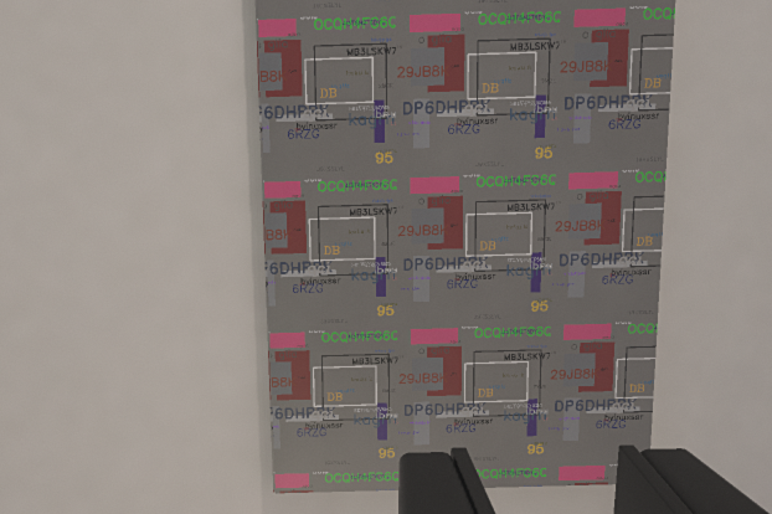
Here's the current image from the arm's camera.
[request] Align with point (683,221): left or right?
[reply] Right.
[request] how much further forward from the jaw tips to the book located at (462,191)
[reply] 24.1 cm.
